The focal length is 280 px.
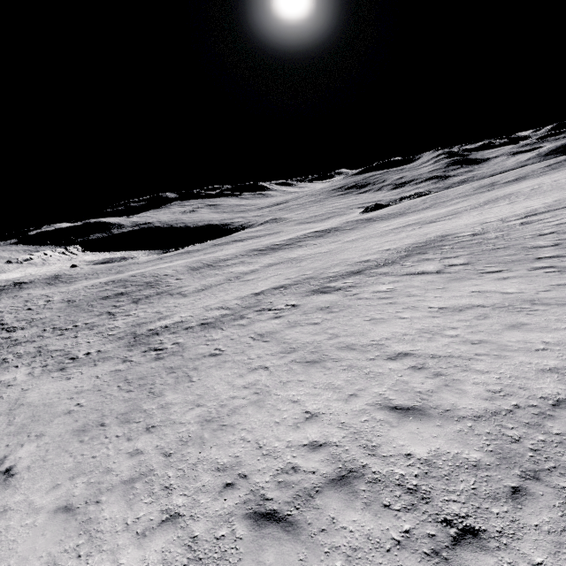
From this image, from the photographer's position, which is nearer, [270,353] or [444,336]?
[444,336]

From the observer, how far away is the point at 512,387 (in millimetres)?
7266

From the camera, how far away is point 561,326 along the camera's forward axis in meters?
9.10

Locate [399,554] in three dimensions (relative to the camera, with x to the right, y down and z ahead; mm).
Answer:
(1885, 4392, 4586)

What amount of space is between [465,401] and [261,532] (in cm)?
569

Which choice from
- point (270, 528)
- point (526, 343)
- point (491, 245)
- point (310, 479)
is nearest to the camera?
point (270, 528)

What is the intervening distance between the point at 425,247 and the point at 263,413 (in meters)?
20.6

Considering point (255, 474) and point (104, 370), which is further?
point (104, 370)

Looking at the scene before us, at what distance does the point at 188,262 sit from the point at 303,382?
5090 cm

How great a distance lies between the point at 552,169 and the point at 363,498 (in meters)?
65.6

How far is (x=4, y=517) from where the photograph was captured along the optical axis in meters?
7.82

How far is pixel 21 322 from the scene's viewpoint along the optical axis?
115 ft

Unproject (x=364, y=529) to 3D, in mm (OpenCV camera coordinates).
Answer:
(1460, 4396, 5051)

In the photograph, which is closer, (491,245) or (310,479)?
(310,479)

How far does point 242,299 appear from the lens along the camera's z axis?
78.4 feet

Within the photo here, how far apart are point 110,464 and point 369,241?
3188 cm

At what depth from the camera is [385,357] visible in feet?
33.0

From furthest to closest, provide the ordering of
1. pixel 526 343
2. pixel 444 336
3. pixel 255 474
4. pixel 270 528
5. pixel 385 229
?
pixel 385 229, pixel 444 336, pixel 526 343, pixel 255 474, pixel 270 528

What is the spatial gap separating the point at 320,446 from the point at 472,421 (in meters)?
3.62

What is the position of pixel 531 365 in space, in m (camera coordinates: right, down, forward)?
(6.87, 2.28, 7.81)

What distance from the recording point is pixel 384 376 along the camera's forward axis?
9086 mm

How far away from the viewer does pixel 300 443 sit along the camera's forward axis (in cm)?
734

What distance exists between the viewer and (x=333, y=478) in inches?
242
